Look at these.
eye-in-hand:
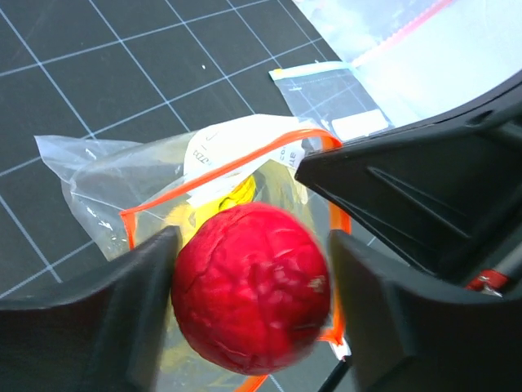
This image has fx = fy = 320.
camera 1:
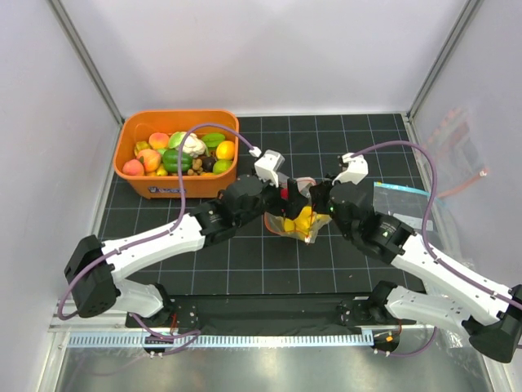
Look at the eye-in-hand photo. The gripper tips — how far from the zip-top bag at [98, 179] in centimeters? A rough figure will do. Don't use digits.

twenty-six centimetres

